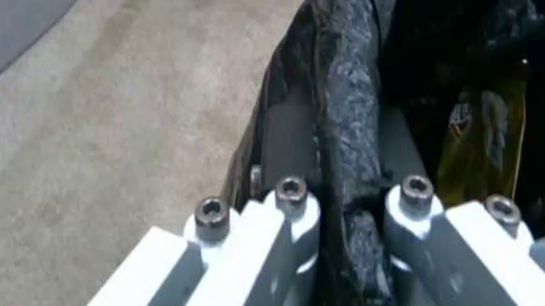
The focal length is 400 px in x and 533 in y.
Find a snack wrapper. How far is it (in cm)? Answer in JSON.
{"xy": [483, 138], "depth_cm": 21.7}
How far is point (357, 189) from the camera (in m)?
0.092
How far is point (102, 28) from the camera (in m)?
0.765
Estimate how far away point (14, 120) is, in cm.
58.7
